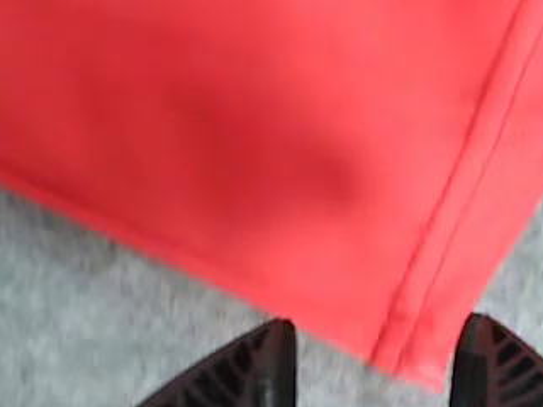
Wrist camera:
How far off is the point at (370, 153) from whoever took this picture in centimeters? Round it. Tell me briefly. 17 centimeters, roughly.
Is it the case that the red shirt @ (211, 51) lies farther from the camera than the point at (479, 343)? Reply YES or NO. YES
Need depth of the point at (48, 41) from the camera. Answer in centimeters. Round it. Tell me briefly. Depth: 17 centimeters.
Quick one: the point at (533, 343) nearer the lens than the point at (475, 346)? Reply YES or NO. NO
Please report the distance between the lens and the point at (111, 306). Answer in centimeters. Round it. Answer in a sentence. The depth is 18 centimeters.
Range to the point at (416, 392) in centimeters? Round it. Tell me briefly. 18 centimeters from the camera.
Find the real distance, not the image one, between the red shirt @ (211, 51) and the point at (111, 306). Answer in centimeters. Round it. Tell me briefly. About 6 centimeters, straight-line.
